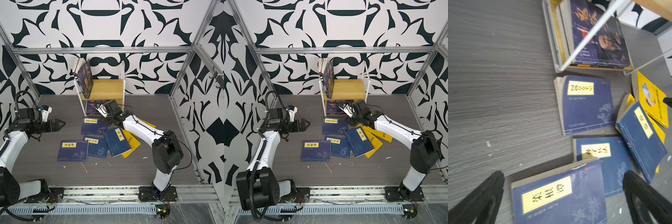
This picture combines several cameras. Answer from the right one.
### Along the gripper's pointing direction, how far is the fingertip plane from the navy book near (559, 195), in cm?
7.9 cm

